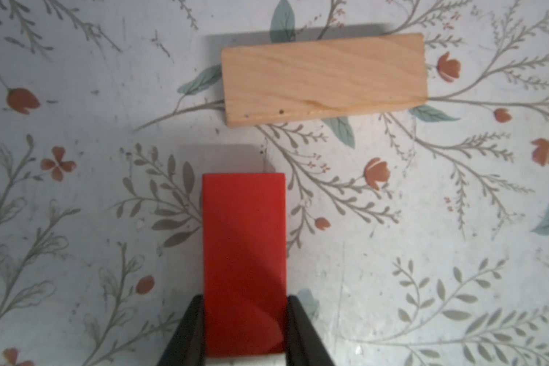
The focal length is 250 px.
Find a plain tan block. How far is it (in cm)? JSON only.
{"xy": [324, 79], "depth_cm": 8.7}
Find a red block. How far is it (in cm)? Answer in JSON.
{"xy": [243, 246], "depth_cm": 8.3}
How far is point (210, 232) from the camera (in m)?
0.08
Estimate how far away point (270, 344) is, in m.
0.08
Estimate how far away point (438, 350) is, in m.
0.11
